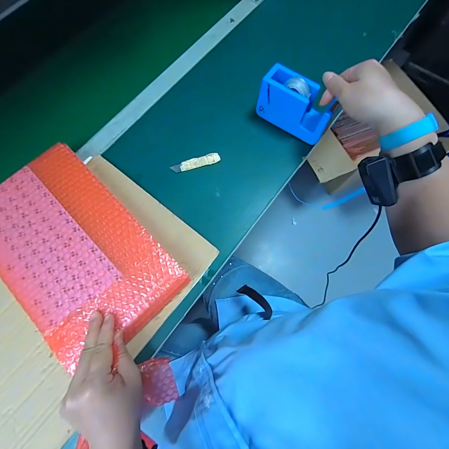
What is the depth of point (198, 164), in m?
0.443
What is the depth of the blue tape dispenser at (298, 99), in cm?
43.1
